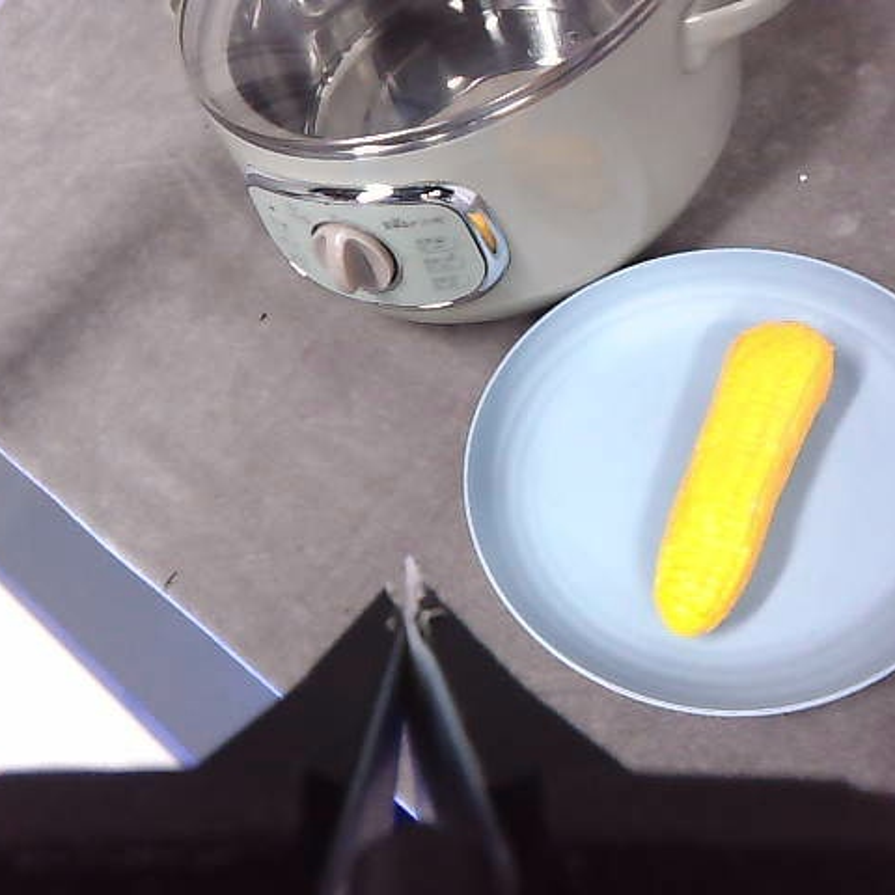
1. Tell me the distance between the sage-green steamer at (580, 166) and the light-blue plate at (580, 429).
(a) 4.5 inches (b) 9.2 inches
(a)
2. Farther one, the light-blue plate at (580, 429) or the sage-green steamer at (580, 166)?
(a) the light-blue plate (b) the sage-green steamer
(a)
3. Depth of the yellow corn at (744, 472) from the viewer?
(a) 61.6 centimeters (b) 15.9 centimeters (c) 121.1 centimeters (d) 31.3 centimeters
(d)
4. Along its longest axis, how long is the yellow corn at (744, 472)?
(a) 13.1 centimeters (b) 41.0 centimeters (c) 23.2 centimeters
(a)
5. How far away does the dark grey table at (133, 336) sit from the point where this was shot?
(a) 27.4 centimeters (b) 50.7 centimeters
(b)
